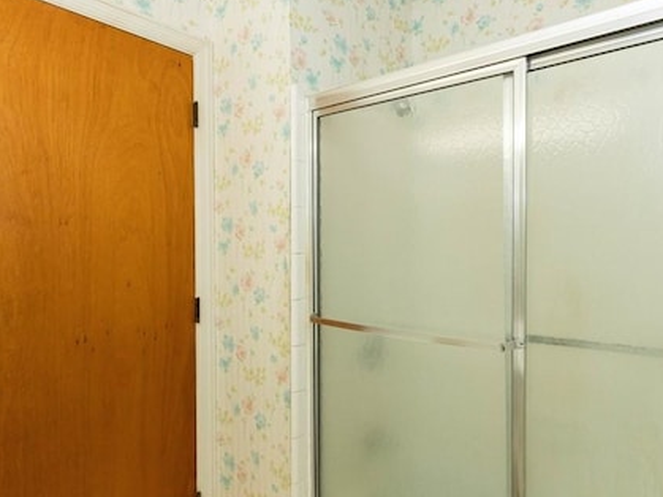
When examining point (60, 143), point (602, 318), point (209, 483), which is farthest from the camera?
point (209, 483)

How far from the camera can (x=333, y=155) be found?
1.57 meters

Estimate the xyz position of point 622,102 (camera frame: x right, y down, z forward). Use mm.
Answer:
(654, -329, 964)

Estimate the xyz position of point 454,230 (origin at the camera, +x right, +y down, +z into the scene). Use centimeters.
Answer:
(35, -5, 127)

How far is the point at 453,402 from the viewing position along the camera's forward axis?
1295mm

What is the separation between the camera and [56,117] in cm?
149

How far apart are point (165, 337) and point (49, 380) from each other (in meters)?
0.35

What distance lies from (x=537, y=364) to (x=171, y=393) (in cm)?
127

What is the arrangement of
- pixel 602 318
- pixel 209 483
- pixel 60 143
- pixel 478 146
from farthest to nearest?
1. pixel 209 483
2. pixel 60 143
3. pixel 478 146
4. pixel 602 318

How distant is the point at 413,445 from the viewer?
4.60ft

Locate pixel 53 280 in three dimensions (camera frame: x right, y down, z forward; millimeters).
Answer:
(-813, 96, 1492)

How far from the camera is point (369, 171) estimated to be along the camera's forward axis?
148cm

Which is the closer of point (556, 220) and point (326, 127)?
point (556, 220)

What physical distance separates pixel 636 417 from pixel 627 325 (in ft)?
0.68

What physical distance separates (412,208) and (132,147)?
3.16 feet

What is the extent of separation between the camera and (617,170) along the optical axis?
0.97m

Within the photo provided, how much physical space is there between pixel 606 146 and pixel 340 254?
2.85ft

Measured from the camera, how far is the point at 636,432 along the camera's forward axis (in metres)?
0.96

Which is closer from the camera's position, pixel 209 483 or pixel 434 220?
pixel 434 220

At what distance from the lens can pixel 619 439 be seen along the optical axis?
0.99m

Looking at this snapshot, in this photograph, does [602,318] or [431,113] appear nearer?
[602,318]

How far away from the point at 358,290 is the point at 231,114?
0.81 m

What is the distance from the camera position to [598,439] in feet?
3.34
